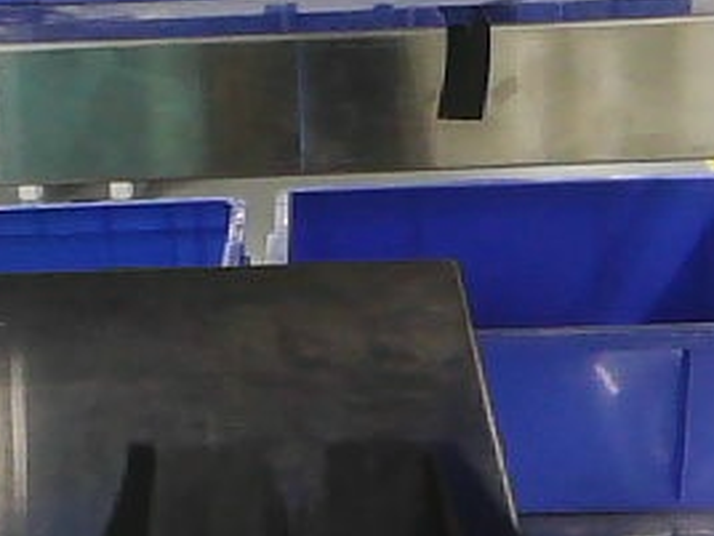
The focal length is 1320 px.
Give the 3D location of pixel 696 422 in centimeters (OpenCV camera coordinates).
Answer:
(26.4, 11.9, 106.0)

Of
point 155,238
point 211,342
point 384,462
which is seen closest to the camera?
point 384,462

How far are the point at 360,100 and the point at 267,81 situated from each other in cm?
3.7

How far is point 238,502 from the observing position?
0.109 meters

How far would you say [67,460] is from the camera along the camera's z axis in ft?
1.382

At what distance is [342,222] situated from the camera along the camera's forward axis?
1.141m

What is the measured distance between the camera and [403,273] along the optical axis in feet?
1.784

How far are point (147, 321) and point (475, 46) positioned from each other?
0.164 m

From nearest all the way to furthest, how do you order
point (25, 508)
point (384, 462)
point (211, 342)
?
1. point (384, 462)
2. point (25, 508)
3. point (211, 342)

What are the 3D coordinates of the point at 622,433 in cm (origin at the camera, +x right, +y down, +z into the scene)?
(20.7, 12.8, 105.9)

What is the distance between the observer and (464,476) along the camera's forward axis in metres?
0.113

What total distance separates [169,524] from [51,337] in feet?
1.329

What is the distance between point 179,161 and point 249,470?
41.9 cm

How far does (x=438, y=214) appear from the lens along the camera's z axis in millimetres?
1144

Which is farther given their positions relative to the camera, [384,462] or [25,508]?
[25,508]

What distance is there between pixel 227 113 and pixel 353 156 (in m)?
0.053

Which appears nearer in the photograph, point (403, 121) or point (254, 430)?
point (254, 430)

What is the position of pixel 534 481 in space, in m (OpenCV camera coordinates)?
(0.141, 0.170, 1.082)

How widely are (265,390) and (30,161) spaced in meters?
0.146

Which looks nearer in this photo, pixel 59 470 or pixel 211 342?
pixel 59 470

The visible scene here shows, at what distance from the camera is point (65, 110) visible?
20.28 inches

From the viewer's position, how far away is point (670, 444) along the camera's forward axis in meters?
1.067

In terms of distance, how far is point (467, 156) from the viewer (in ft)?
1.714
